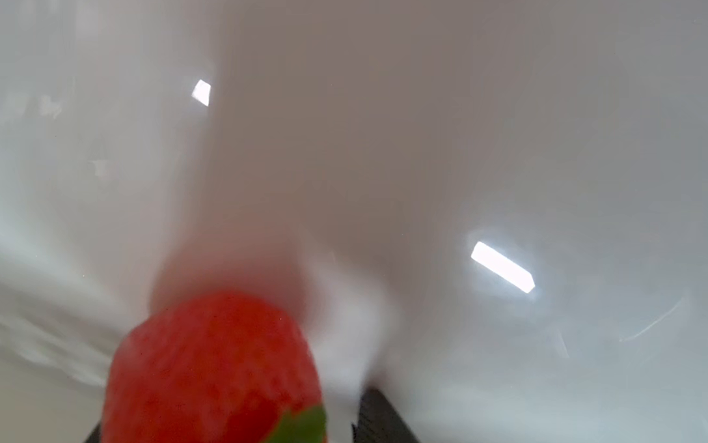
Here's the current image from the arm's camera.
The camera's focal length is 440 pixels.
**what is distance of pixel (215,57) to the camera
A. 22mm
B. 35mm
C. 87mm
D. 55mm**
D

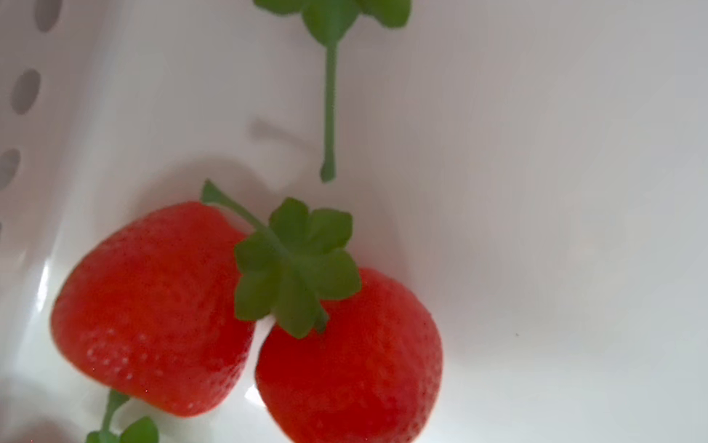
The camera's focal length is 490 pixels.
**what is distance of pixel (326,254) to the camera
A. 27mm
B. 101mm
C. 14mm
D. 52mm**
B

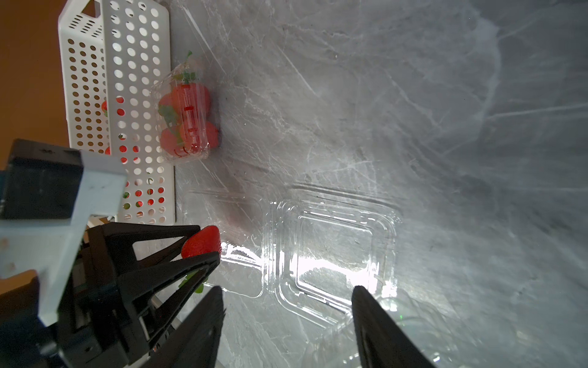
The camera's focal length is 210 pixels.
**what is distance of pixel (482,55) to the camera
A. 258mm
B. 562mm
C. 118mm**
C

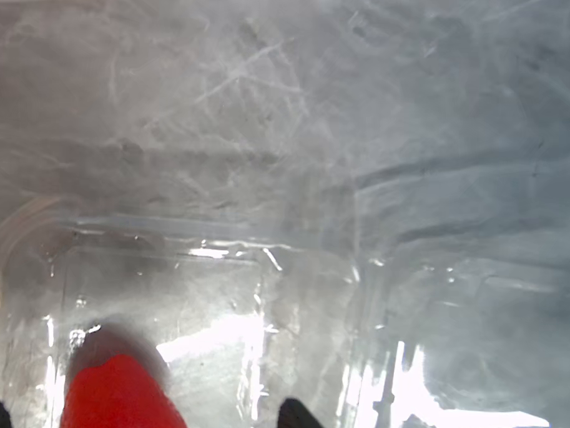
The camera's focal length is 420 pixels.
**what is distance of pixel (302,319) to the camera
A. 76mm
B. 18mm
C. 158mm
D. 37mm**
C

